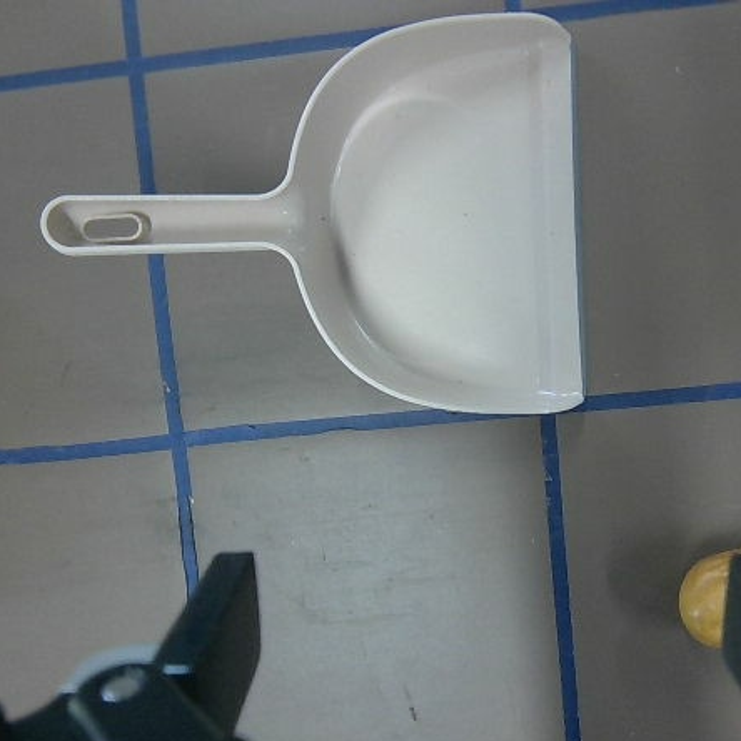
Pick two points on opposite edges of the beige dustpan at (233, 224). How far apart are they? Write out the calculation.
True size ≈ 31.7 cm
Endpoints: (42, 232), (574, 212)
Apparent size = √((574 - 42)² + (232 - 212)²) = 532 px
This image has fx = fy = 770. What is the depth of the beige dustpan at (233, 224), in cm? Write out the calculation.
Depth = focal length × true size / apparent size = 770 × 31.7 / 532 = 45.9 cm
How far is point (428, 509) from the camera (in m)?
0.498
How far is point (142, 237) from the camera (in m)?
0.440
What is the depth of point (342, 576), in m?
0.501
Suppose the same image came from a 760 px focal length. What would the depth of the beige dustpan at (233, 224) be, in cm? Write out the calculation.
Depth = focal length × true size / apparent size = 760 × 31.7 / 532 = 45.3 cm
